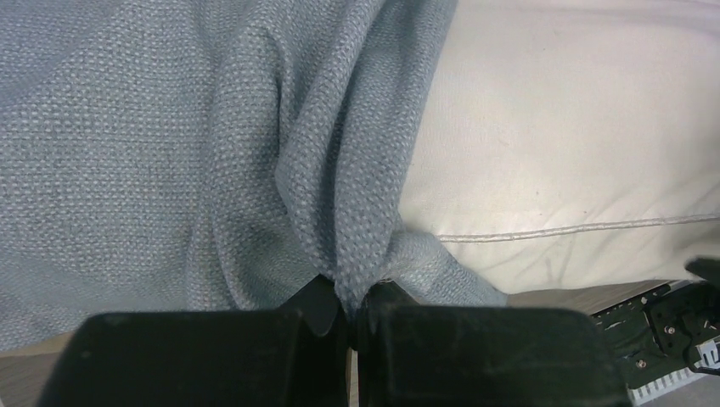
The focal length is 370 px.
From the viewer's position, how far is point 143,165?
133 mm

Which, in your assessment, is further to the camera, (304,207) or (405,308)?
(304,207)

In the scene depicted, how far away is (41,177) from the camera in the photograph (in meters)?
0.123

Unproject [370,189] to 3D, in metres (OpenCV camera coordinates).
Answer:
(0.003, -0.005, 0.107)

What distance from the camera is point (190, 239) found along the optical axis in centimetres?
13.9

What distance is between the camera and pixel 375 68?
13.1 cm

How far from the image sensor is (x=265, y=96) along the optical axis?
12.7 centimetres

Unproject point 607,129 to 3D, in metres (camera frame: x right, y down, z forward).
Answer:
(0.120, -0.037, 0.175)

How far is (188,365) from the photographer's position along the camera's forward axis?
0.102 ft

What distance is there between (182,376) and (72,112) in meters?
0.133

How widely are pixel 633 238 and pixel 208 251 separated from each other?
0.204m

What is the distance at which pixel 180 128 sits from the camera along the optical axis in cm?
13.5

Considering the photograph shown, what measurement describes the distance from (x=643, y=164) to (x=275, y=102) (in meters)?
0.176

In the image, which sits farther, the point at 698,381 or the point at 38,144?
the point at 698,381

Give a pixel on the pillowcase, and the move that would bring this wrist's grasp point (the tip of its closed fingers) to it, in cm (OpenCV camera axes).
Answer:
(560, 127), offset (9.7, -5.5, 2.2)

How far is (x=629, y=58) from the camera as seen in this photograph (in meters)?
0.180

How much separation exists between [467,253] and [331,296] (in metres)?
0.099

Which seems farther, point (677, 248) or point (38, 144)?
point (677, 248)
